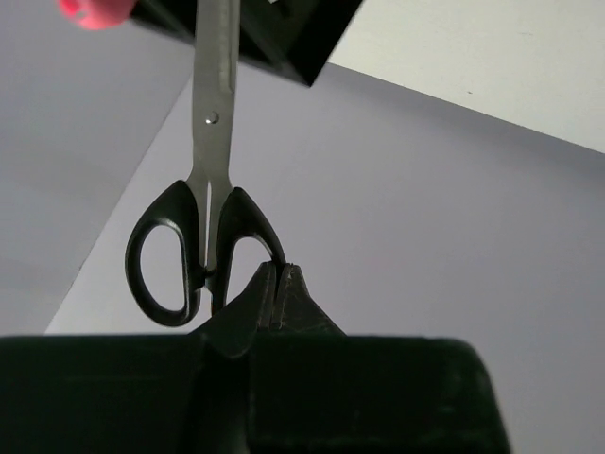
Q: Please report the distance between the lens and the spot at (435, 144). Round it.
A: 18 in
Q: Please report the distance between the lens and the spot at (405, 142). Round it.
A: 18 in
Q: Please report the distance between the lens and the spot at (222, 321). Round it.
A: 3 in
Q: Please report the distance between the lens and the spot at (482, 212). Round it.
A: 16 in
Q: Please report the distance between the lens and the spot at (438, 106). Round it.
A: 18 in
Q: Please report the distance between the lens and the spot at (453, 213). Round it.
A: 17 in
